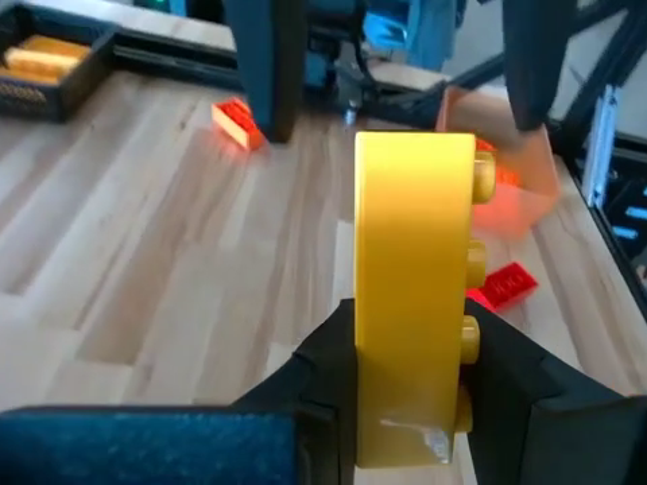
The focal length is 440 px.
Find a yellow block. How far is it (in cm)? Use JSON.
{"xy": [415, 179], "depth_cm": 7.6}
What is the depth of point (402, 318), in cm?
8.2
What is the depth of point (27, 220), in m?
0.354
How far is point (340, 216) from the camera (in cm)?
44.1
